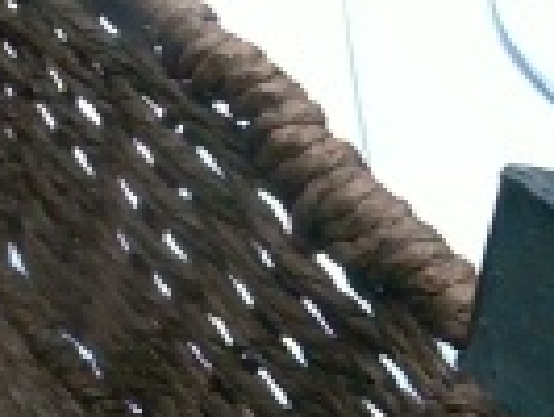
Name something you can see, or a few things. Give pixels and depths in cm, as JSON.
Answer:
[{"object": "basket wall", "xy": [289, 156], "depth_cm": 13.0}]

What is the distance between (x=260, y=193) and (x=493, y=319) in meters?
0.047

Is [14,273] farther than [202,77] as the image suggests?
Yes

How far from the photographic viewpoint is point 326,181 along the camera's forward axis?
0.128m

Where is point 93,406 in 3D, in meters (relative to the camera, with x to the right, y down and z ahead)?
(-0.044, 0.048, 0.213)

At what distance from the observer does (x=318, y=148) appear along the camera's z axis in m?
0.129

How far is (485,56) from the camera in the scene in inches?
13.49

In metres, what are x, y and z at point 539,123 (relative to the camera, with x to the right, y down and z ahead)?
(0.084, -0.027, 0.328)

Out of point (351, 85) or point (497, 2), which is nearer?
point (351, 85)

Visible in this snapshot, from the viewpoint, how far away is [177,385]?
184 mm

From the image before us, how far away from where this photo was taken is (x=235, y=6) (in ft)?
1.065

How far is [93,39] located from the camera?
6.08 inches

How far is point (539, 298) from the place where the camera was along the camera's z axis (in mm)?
98

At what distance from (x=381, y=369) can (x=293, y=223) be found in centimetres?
2.4

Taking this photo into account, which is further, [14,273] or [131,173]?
[14,273]

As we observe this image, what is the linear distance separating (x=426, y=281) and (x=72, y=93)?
0.079 metres

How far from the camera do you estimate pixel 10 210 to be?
0.213 m
